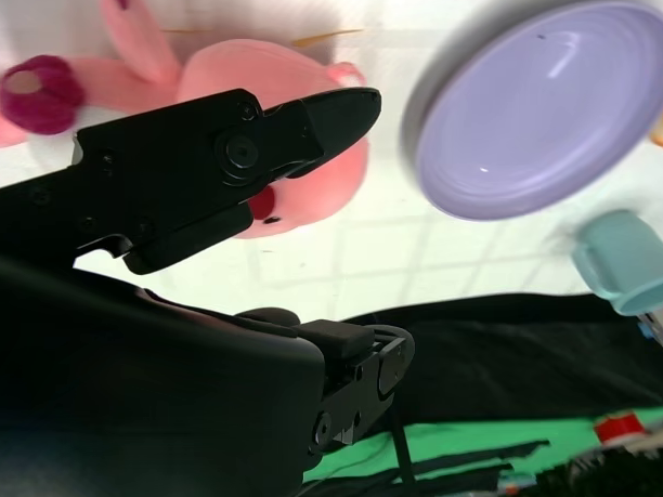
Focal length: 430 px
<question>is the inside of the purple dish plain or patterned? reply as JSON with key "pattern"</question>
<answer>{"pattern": "plain"}</answer>
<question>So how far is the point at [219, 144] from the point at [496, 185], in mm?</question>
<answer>352 millimeters</answer>
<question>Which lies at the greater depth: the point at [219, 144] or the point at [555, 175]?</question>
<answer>the point at [555, 175]</answer>
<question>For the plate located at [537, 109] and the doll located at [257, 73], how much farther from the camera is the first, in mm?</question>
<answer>107 millimeters</answer>
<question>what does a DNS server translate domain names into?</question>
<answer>IP addresses</answer>
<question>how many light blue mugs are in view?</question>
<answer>There is one light blue mug.</answer>
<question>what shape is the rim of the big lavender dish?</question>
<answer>The rim is round.</answer>
